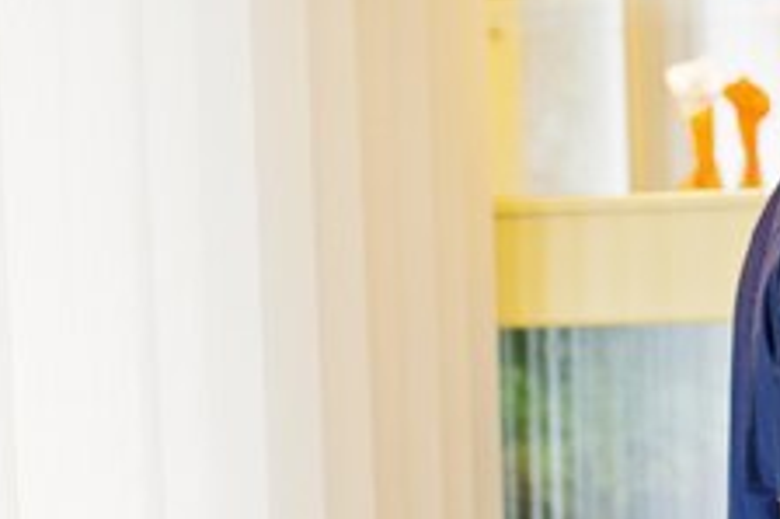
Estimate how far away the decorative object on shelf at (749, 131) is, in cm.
231.4
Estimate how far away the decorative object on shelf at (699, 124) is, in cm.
233.6
